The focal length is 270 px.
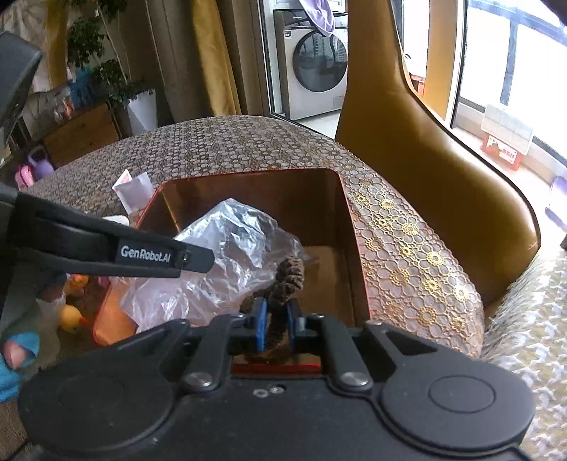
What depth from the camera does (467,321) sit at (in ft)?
0.56

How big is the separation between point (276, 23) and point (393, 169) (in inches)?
49.37

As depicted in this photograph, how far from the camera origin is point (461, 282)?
199 millimetres

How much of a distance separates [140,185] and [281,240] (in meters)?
0.21

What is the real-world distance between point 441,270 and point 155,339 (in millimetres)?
233

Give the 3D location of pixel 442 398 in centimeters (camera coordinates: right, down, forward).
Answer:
(4.0, 3.8, 4.6)

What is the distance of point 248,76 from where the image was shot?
1295mm

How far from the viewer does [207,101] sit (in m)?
1.37

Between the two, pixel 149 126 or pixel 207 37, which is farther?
pixel 149 126

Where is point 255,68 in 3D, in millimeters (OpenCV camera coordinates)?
(-134, -985, 1267)

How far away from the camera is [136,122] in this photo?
4.500ft

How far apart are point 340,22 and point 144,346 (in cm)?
195.7

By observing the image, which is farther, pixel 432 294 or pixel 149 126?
pixel 149 126

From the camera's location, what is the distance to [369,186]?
0.30 meters

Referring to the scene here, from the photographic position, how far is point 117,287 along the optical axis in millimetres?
161

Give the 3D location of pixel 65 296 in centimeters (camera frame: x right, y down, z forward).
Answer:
(-19.7, 5.1, 18.0)

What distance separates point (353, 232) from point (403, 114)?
47.3cm

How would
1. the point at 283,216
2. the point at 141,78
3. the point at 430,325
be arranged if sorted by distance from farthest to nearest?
the point at 141,78 > the point at 283,216 > the point at 430,325

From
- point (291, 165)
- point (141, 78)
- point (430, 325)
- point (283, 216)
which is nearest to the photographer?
point (430, 325)

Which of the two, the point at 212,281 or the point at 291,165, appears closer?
the point at 212,281

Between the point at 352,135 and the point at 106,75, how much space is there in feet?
5.13

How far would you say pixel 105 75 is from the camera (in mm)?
1136

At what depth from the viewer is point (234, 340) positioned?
9.0cm
